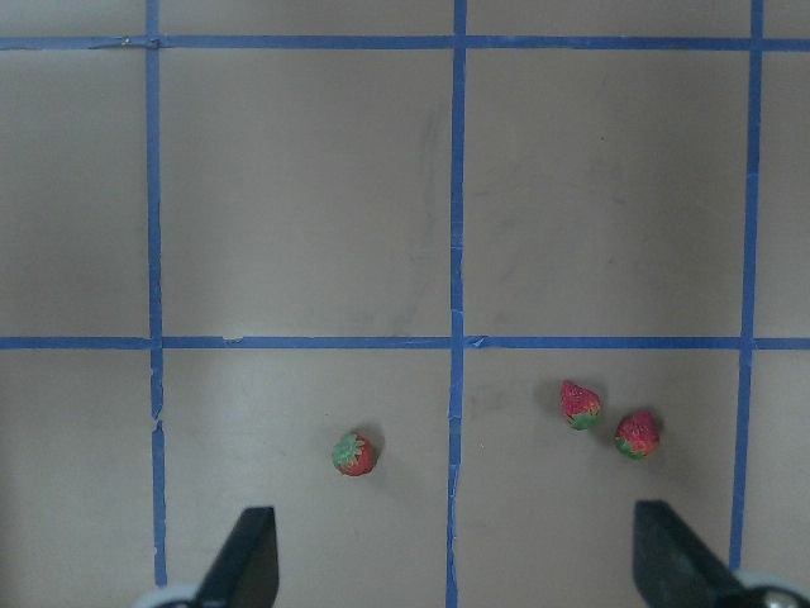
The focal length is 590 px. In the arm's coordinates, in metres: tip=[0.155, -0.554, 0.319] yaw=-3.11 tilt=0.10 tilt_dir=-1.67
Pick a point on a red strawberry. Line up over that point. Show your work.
Red strawberry: at (580, 404)
Spot straight below the gripper: (421, 376)
Gap right in the image ≈ 0.119 m
Gap up in the image ≈ -0.021 m
Image right, in the arm's axes = (cos(yaw), sin(yaw)) = (cos(-3.11), sin(-3.11)) = (-1.000, -0.032)
Image up, in the arm's axes = (-sin(yaw), cos(yaw)) = (0.032, -1.000)
Move = gap right × image right + gap up × image up = 0.119 × (-1.000, -0.032) + (-0.021) × (0.032, -1.000) = (-0.120, 0.017) m
Goal = tip + move = (0.155, -0.554) + (-0.120, 0.017) = (0.035, -0.537) m
Distance to move = √((-0.120)² + 0.017²) = 0.121 m
Lined up before the move (within 0.02 m)? 0.121 ≥ 0.02, so no
